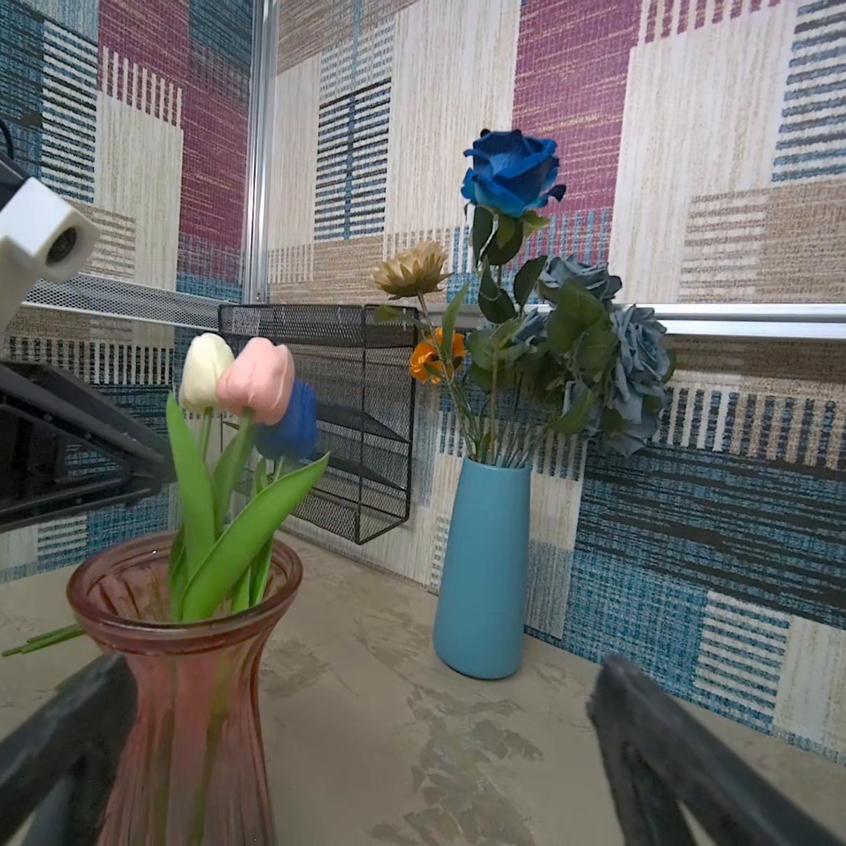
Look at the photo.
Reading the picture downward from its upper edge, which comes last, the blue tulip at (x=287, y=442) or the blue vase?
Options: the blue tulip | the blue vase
the blue vase
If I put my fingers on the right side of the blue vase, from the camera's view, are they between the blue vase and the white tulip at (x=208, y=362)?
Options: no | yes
no
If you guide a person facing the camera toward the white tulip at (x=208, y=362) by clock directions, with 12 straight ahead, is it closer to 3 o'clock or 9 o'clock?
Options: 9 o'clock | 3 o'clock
3 o'clock
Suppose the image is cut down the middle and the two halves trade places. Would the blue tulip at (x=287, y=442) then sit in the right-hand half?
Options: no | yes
yes
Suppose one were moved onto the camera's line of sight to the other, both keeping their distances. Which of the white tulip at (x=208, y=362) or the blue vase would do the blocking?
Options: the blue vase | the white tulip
the white tulip
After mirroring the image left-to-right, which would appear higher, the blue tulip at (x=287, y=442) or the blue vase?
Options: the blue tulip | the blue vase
the blue tulip
